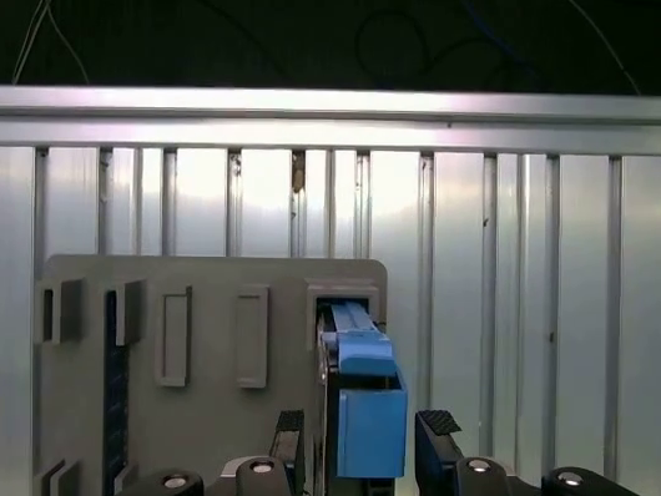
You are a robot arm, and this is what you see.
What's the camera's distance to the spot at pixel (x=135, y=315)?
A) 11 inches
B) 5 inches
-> A) 11 inches
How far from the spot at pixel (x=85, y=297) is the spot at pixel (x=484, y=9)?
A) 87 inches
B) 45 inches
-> B) 45 inches
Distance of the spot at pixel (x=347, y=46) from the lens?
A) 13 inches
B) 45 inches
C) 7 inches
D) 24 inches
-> B) 45 inches
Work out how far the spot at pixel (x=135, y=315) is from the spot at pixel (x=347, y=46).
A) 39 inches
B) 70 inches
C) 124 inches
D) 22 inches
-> A) 39 inches
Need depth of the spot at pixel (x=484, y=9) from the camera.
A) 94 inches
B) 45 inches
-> B) 45 inches
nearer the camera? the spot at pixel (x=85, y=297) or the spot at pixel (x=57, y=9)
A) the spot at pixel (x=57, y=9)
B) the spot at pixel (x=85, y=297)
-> B) the spot at pixel (x=85, y=297)
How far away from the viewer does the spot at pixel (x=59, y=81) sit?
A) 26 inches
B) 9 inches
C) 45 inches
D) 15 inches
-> C) 45 inches
